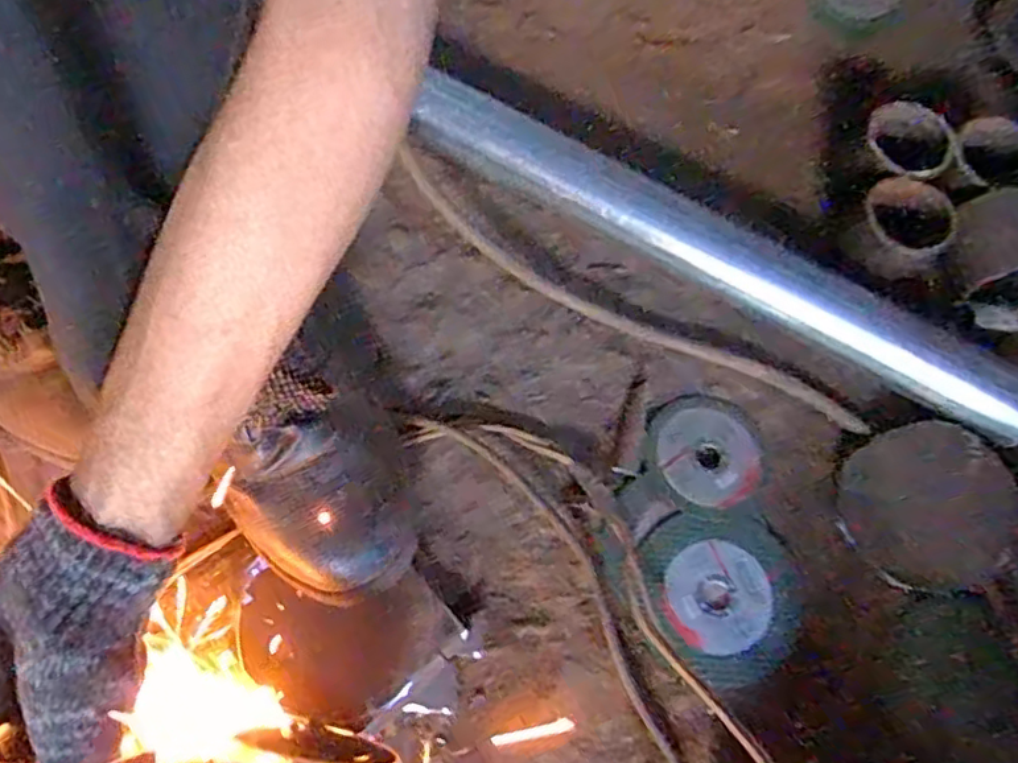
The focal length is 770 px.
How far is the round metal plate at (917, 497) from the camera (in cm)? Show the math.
Endpoints: (836, 506), (1017, 506)
True size ≈ 11.7 cm
Size in pixels = 1017 − 836 = 181 px
Distance from the camera = focal length × true size ÷ size in pixels = 770 × 11.7 ÷ 181 = 49.8 cm
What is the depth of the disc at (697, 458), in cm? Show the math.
Endpoints: (646, 452), (762, 452)
True size ≈ 7.5 cm
Size in pixels = 762 − 646 = 116 px
Distance from the camera = focal length × true size ÷ size in pixels = 770 × 7.5 ÷ 116 = 49.8 cm
